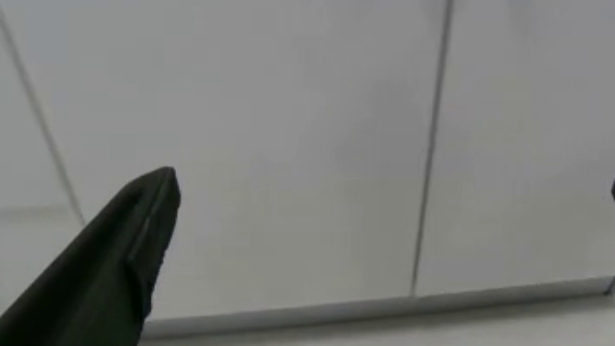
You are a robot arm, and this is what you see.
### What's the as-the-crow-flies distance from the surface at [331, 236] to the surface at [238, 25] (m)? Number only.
0.276

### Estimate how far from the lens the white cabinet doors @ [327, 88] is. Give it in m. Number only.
0.577

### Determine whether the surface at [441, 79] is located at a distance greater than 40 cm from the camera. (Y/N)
Y

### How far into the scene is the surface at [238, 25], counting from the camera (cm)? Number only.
53.4

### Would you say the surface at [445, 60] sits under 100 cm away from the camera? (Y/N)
Y

